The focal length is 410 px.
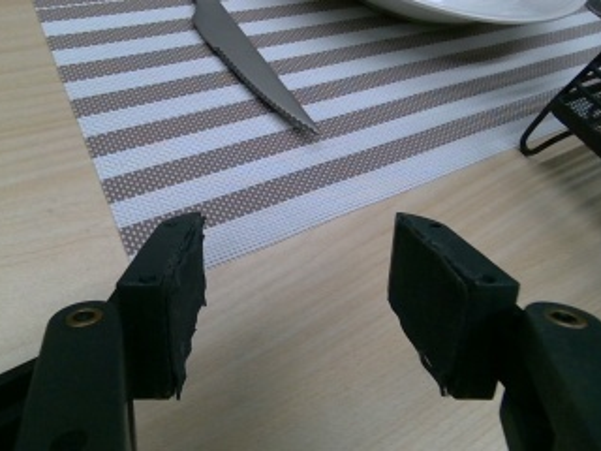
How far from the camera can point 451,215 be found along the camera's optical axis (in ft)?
0.59

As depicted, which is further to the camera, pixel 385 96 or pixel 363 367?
pixel 385 96

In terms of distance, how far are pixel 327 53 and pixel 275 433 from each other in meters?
0.19

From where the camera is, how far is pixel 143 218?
14.3 cm

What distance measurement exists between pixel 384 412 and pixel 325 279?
0.154 ft

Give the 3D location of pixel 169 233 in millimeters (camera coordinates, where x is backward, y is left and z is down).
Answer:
(-90, 30, 2)

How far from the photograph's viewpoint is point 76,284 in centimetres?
12.5

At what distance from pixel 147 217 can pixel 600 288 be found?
18.3 centimetres

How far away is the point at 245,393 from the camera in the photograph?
0.400 feet

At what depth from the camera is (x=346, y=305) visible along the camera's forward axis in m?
0.15

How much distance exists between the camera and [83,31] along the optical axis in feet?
0.62

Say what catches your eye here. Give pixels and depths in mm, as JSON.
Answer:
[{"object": "striped placemat", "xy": [243, 141], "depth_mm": 174}, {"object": "knife", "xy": [252, 64], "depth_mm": 200}]

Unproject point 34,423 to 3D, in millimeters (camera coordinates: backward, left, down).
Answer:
(-46, 32, 24)

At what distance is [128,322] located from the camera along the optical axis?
7.1 centimetres

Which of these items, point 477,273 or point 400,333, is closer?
point 477,273

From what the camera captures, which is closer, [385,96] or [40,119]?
[40,119]

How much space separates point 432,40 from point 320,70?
8.9 cm

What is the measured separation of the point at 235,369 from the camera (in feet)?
0.41
